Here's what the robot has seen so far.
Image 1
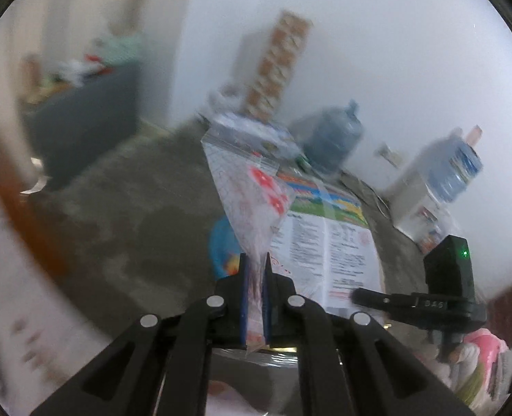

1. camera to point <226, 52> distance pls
104.8 centimetres
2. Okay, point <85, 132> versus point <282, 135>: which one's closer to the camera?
point <85, 132>
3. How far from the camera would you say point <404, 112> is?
98.1 centimetres
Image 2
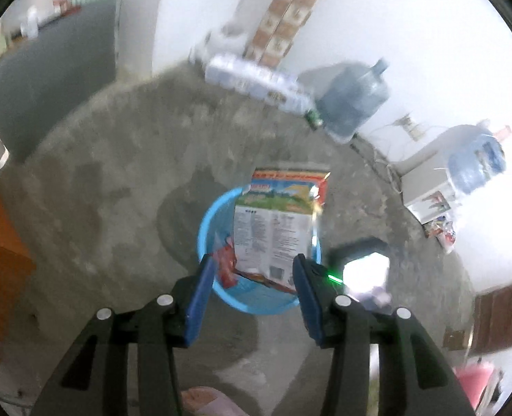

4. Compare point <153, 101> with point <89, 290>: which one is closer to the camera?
point <89, 290>
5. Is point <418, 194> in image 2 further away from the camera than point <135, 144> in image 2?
yes
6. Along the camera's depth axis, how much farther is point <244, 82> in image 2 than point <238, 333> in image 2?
33.0 centimetres
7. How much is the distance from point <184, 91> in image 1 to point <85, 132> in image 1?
57.1 centimetres
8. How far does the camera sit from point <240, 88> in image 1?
128.8 centimetres
